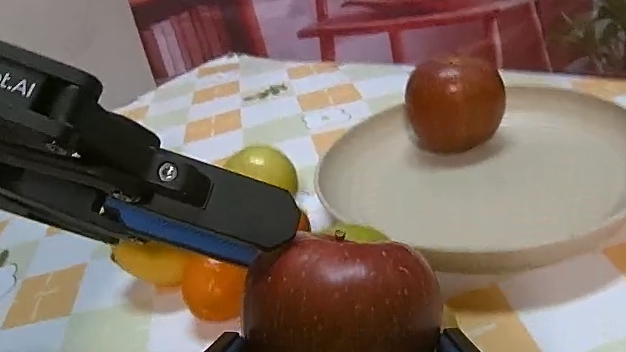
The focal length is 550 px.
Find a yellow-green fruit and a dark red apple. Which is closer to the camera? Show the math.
Yellow-green fruit: pixel (156, 263), depth ≈ 26.8 cm
Dark red apple: pixel (339, 316), depth ≈ 12.2 cm
Depths: 12.2 < 26.8
Closer: dark red apple
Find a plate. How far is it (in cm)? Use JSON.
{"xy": [569, 164], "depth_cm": 30.0}
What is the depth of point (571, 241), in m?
0.211
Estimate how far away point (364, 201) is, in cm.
31.3
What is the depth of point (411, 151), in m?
0.351
